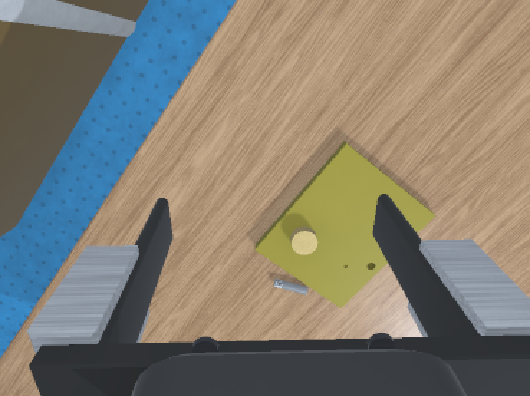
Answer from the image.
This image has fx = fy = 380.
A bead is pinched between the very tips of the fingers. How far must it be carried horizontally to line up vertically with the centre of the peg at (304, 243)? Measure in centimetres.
15.7
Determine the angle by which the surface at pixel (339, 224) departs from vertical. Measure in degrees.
90
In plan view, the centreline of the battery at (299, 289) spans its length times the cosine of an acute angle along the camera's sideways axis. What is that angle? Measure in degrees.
17
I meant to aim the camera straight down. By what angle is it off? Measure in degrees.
21
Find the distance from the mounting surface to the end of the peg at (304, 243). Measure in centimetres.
1.4
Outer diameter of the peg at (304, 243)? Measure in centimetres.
3.1
